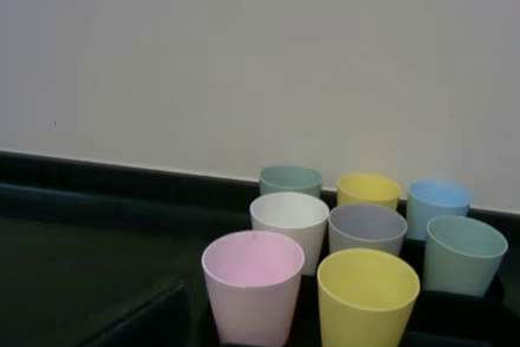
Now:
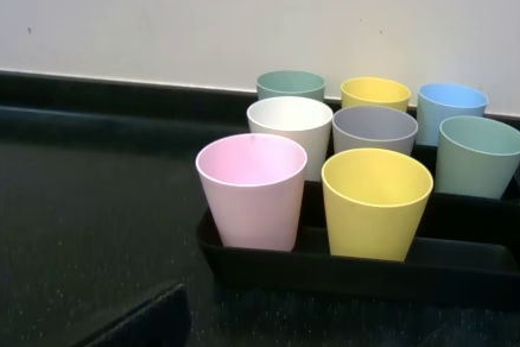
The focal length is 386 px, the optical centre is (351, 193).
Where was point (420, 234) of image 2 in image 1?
[409, 329]
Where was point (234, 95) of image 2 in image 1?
[237, 184]
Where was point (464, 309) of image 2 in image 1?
out of view
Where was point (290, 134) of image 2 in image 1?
[289, 232]
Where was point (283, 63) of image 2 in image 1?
[284, 157]
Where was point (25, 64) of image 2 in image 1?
[45, 149]
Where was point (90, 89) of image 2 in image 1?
[103, 173]
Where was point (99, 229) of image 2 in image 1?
[98, 317]
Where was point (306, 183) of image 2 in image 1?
[303, 279]
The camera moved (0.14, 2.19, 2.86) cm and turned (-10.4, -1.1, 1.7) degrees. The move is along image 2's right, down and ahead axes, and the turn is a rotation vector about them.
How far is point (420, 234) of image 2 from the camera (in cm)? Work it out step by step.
Same point in image 1: (409, 329)
Lens distortion: small
Without the rotation = (409, 329) rotated by (10.4, 1.1, -1.7) degrees = (417, 253)
Disparity in y = 253 - 234 = 19 px
Pixels from centre = 253 - 193 = 60 px
Depth = (focal length · move down - pixels from centre · move ahead) / disparity = (386 · 2.19 - 60 · 2.86) / 19 = (845.34 - 171.6) / 19 = 673.74 / 19 = 35.5 cm
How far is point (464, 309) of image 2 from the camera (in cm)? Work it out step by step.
Same point in image 1: out of view, so can't triangulate
Estimated depth ≈ 28.2 cm
